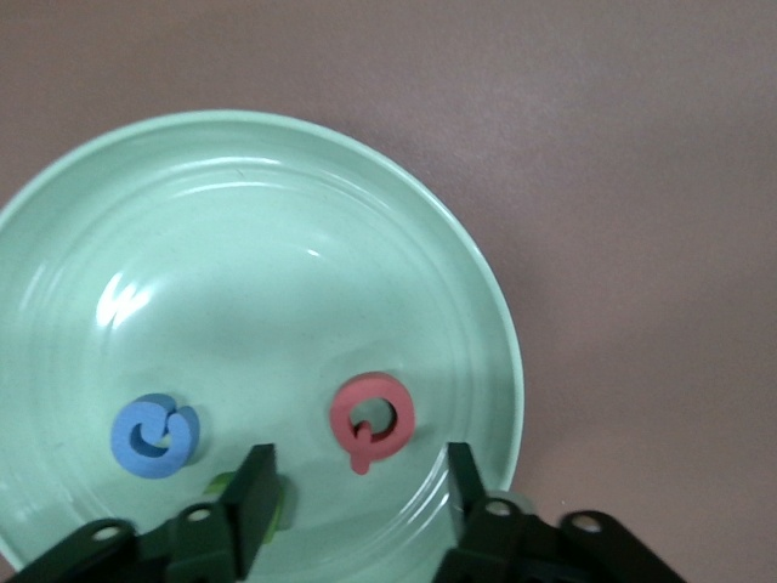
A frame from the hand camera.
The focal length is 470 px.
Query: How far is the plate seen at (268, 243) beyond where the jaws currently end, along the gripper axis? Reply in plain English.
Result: The gripper's remaining advance to be level with the plate seen at (268, 243) is 2.1 centimetres.
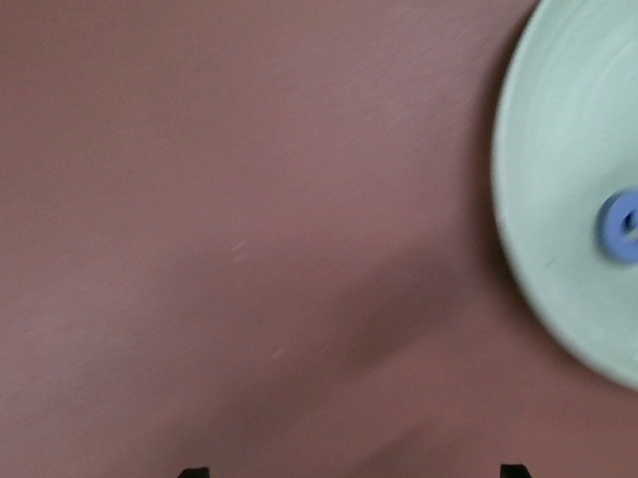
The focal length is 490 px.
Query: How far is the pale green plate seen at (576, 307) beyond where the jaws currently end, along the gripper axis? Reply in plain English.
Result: The gripper's remaining advance to be level with the pale green plate seen at (576, 307) is 5.0 centimetres.
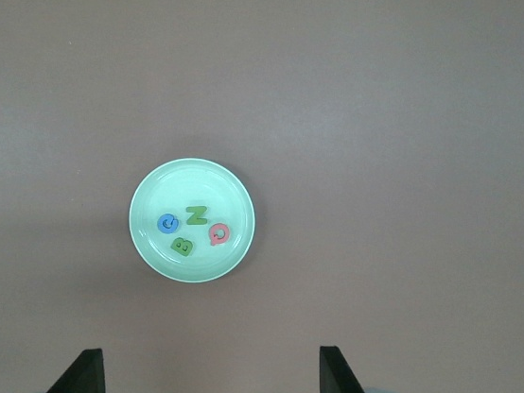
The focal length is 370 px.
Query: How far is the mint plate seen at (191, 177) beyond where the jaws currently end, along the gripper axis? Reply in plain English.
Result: The gripper's remaining advance to be level with the mint plate seen at (191, 177) is 43.5 centimetres.
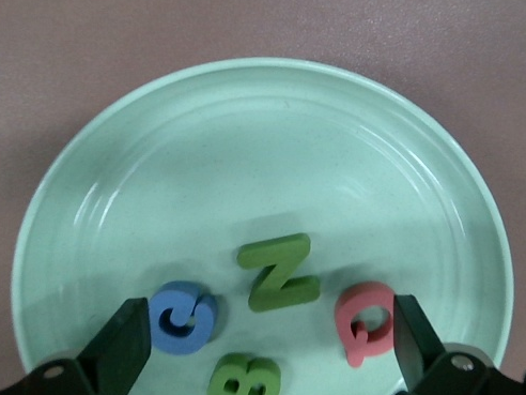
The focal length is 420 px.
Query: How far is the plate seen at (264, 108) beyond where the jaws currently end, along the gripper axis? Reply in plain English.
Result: The gripper's remaining advance to be level with the plate seen at (264, 108) is 1.6 centimetres.
